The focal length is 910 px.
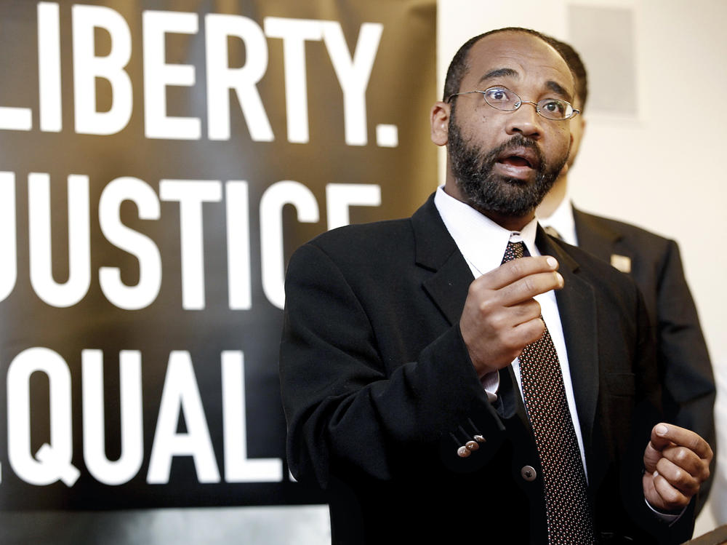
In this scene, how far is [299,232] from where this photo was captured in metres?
2.84

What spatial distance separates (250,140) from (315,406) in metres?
1.56

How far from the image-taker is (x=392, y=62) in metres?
2.98

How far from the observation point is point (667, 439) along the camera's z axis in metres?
1.47

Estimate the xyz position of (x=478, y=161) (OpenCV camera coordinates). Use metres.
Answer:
(0.21, -0.20, 1.66)

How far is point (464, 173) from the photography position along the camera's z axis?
169 cm

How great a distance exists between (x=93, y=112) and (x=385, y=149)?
913 millimetres

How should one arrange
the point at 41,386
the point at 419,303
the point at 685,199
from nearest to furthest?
the point at 419,303, the point at 41,386, the point at 685,199

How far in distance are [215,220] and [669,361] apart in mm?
1396

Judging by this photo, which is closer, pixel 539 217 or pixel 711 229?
pixel 539 217

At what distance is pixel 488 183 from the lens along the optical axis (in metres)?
1.66

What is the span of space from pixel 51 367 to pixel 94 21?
107 cm

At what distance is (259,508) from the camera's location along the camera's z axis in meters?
2.71

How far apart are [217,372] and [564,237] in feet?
3.61

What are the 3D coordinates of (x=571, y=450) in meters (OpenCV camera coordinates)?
(0.35, 0.30, 1.54)

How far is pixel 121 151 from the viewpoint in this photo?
277 cm

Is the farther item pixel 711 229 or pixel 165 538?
pixel 711 229

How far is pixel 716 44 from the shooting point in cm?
354

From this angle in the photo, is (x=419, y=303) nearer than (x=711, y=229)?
Yes

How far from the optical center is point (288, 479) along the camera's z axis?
2.72 m

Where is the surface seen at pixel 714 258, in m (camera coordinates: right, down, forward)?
(1.33, -0.05, 3.44)

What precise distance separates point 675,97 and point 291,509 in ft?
6.88

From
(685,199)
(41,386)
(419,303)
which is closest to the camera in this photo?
(419,303)
